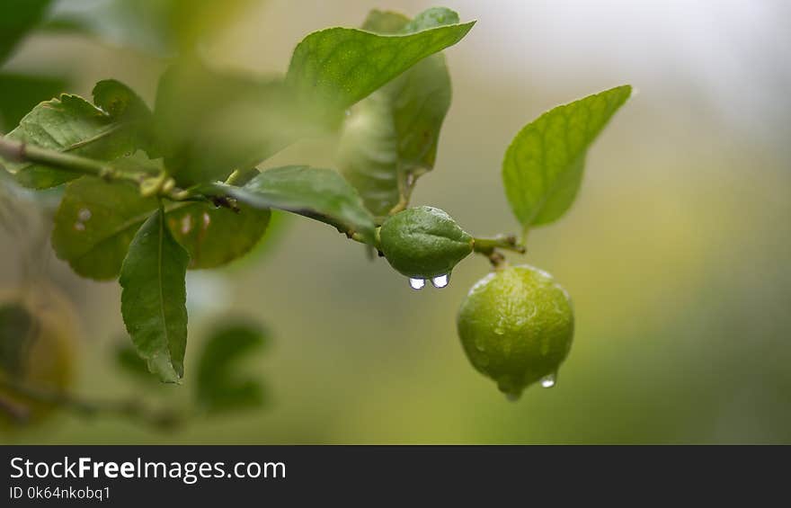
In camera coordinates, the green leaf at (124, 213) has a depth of 38.0 cm.
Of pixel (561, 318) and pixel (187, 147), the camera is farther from pixel (561, 318).
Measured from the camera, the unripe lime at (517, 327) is 37.5 cm away.
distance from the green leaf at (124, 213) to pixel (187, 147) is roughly 7.3 cm
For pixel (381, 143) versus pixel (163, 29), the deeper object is pixel (163, 29).
